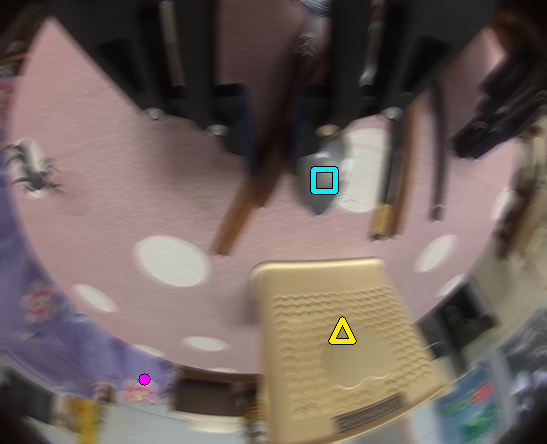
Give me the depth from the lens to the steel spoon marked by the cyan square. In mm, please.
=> I'd estimate 121 millimetres.
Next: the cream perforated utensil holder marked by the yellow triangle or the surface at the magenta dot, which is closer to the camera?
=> The cream perforated utensil holder marked by the yellow triangle is the nearer one.
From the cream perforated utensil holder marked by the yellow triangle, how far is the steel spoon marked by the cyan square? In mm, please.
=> 107 millimetres
